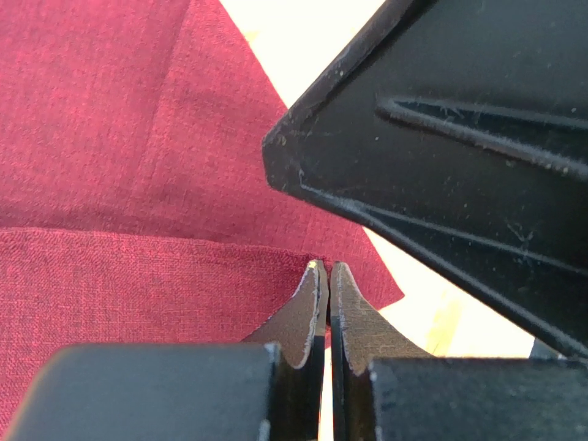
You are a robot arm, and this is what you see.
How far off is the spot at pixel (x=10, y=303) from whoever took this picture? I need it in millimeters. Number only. 177
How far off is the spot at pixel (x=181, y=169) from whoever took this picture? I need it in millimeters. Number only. 229
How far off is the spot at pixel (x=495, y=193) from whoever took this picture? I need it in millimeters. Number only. 59
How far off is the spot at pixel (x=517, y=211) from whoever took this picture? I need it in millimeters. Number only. 58
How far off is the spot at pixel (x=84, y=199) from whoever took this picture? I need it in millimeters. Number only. 219
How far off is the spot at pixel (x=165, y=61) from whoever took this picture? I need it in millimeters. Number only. 241
